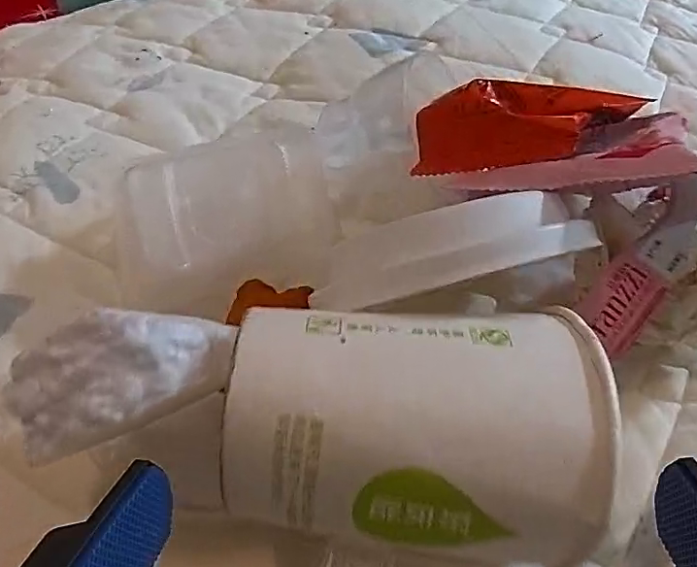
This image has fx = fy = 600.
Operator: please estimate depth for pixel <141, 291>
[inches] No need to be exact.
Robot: 9
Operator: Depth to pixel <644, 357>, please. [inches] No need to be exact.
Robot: 8
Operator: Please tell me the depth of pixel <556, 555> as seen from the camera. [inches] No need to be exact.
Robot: 5
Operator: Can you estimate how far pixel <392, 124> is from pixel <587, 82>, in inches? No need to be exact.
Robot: 6
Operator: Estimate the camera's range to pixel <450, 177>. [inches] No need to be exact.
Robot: 8
